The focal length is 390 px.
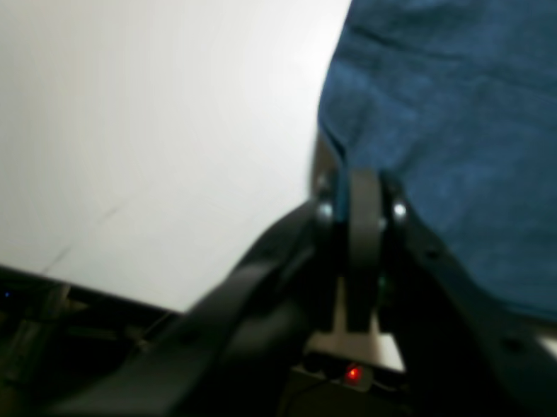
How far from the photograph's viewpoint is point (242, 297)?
0.072 metres

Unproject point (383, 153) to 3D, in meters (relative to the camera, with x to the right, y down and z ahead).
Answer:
(0.044, -0.023, 0.156)

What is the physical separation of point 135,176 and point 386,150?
103mm

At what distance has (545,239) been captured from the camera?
15.0 cm

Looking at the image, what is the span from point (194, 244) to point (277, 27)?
0.320ft

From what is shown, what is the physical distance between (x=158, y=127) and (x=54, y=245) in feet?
0.202

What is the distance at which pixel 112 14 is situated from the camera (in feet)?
0.576

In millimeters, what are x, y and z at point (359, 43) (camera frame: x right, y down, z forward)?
(36, -73, 167)

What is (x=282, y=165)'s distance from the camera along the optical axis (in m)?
0.162

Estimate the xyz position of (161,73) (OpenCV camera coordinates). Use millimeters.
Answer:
(-47, -55, 171)

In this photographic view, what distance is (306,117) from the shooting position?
163 millimetres

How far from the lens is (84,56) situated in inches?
6.89

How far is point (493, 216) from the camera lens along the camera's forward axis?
0.502 feet

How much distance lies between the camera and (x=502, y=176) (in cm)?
15.6

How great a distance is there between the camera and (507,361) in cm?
5.3

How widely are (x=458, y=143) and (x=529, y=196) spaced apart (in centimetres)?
3.9

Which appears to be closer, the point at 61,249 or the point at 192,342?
the point at 192,342

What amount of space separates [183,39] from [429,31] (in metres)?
0.107

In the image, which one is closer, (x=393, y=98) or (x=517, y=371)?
(x=517, y=371)

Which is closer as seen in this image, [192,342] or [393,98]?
[192,342]

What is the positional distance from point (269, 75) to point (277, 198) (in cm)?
5.2
